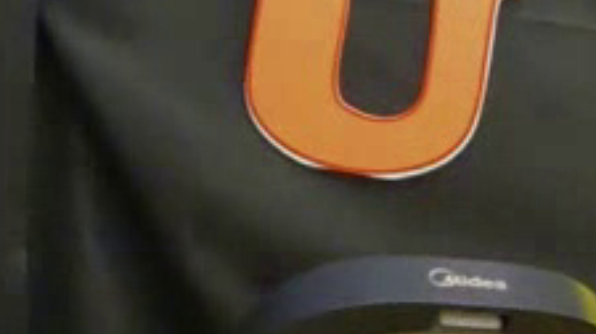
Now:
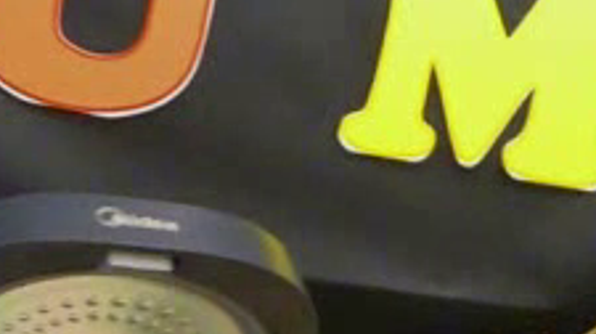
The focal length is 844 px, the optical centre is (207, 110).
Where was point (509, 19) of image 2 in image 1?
out of view
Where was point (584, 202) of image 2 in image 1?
out of view
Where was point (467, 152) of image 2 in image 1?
out of view
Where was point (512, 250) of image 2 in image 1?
out of view
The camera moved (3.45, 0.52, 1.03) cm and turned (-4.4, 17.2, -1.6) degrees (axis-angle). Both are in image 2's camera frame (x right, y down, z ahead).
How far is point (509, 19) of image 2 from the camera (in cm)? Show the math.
Match in image 1: out of view, so can't triangulate
Estimated depth ≈ 92.5 cm
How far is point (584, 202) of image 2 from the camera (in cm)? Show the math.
Match in image 1: out of view, so can't triangulate
Estimated depth ≈ 93.7 cm
